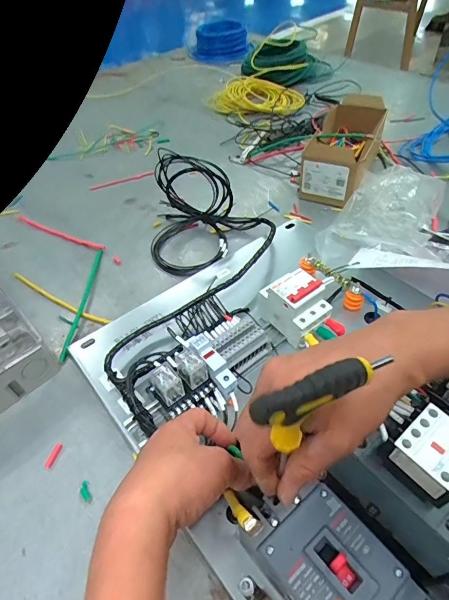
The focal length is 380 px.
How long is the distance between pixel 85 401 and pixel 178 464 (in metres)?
0.24

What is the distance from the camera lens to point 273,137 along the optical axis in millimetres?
860

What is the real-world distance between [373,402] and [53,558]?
33.0cm

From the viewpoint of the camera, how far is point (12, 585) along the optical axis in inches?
13.76

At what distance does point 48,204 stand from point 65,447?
0.51m

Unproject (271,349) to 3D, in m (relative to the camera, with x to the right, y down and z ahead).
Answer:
(0.058, 0.060, 0.471)

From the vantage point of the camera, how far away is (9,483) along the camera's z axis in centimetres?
40.6

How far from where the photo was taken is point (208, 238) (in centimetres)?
66.1

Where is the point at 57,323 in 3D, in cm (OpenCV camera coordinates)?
(-23.6, 3.3, 54.4)

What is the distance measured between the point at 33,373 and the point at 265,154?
0.63 m

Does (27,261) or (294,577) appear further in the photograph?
(27,261)

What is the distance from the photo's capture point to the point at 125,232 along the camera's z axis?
67.6cm

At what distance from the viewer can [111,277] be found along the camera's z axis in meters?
0.61

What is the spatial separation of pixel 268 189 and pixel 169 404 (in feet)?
1.64

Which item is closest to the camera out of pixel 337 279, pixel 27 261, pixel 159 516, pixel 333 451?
pixel 159 516

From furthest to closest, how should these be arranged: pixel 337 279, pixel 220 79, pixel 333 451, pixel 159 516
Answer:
pixel 220 79 > pixel 337 279 > pixel 333 451 > pixel 159 516

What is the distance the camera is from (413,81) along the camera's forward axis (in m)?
1.03

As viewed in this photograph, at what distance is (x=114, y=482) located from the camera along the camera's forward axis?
0.40 m

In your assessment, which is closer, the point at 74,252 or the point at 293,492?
the point at 293,492

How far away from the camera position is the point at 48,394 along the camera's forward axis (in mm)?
473

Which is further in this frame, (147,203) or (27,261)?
(147,203)

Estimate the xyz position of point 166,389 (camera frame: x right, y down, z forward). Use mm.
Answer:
(-57, 89, 381)

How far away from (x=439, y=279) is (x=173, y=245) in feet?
1.32
